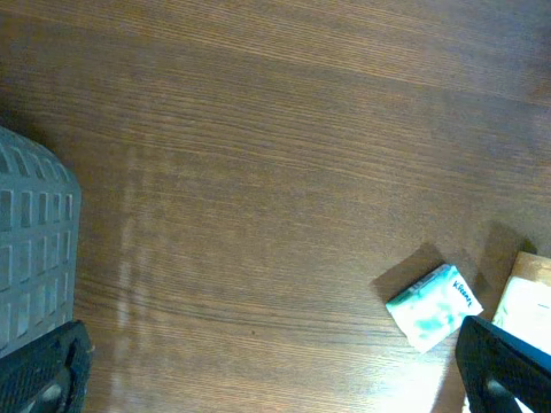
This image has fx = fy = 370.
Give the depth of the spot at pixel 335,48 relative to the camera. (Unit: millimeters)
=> About 376 mm.
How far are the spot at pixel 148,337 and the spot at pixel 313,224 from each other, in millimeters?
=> About 200 mm.
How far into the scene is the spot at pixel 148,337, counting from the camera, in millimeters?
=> About 370 mm.
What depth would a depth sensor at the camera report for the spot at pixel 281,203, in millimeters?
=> About 375 mm.
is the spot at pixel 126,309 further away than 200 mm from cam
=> Yes.
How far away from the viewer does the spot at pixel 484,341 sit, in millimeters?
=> About 82 mm.
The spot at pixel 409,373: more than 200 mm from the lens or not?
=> Yes.
